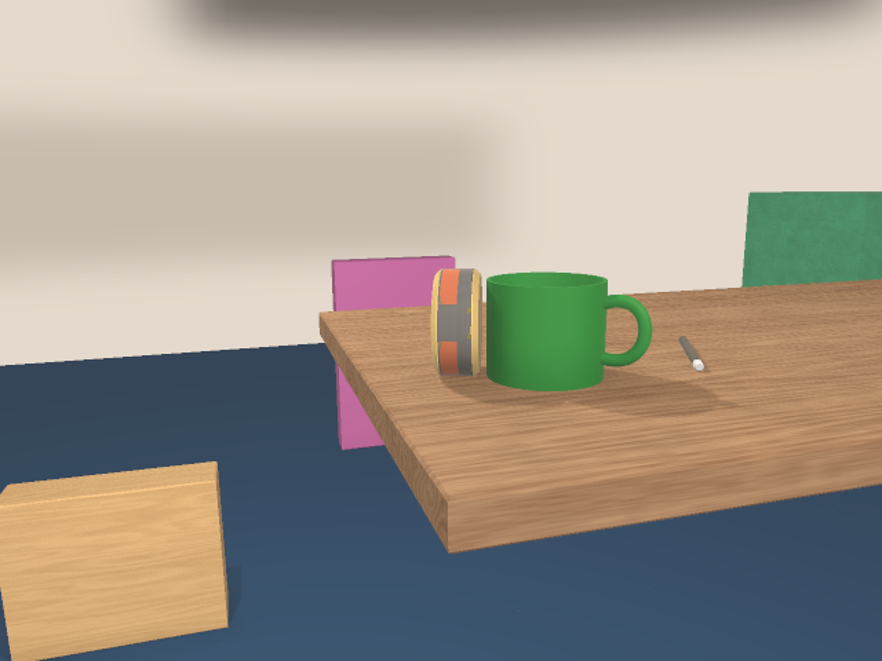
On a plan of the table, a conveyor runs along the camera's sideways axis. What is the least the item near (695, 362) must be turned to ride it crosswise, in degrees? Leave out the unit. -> 12
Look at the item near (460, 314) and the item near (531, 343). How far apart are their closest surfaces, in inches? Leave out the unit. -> 0.2
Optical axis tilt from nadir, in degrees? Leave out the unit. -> 78
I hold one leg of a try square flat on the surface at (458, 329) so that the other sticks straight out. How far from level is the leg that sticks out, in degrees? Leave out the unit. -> 4
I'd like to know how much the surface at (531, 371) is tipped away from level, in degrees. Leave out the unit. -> 89
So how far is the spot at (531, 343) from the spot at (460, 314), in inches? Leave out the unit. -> 2.2
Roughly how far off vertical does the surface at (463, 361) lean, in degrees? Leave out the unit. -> 34
